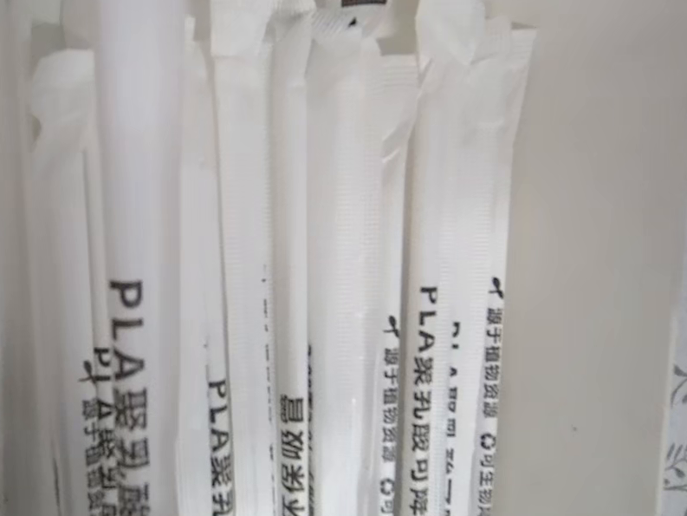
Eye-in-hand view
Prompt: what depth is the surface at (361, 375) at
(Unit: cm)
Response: ~13.6 cm

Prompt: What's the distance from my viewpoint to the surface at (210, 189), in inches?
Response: ~4.4 in

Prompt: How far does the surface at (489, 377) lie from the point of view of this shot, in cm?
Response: ~16.0 cm

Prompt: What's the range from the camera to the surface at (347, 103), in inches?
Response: ~5.1 in

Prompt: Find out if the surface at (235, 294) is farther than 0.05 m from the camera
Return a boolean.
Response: True

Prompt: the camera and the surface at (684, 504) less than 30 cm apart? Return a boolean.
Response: True

